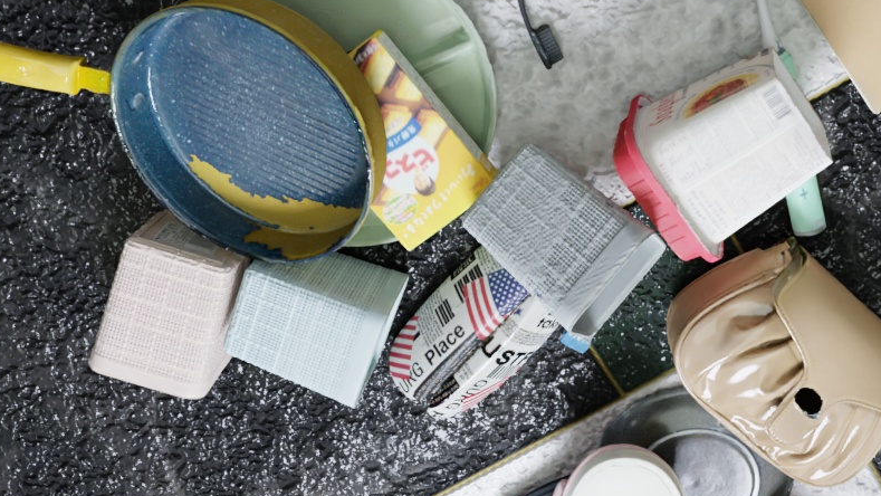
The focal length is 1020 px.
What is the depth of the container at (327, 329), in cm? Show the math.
Edge pixels: (238, 292), (386, 342)
Physical size ≈ 12.1 cm
Apparent size = √((386 − 238)² + (342 − 292)²) = 156 px
Depth = focal length × physical size ÷ apparent size = 1020 × 12.1 ÷ 156 = 79.1 cm
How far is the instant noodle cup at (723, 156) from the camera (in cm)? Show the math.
Edge pixels: (639, 204), (801, 91)
Physical size ≈ 14.0 cm
Apparent size = √((801 − 639)² + (204 − 91)²) = 198 px
Depth = focal length × physical size ÷ apparent size = 1020 × 14.0 ÷ 198 = 72.1 cm
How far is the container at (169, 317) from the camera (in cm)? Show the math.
Edge pixels: (172, 214), (121, 380)
Physical size ≈ 13.4 cm
Apparent size = √((172 − 121)² + (380 − 214)²) = 174 px
Depth = focal length × physical size ÷ apparent size = 1020 × 13.4 ÷ 174 = 78.6 cm
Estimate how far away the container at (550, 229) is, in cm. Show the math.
Edge pixels: (491, 182), (626, 296)
Physical size ≈ 12.6 cm
Apparent size = √((626 − 491)² + (296 − 182)²) = 177 px
Depth = focal length × physical size ÷ apparent size = 1020 × 12.6 ÷ 177 = 72.6 cm
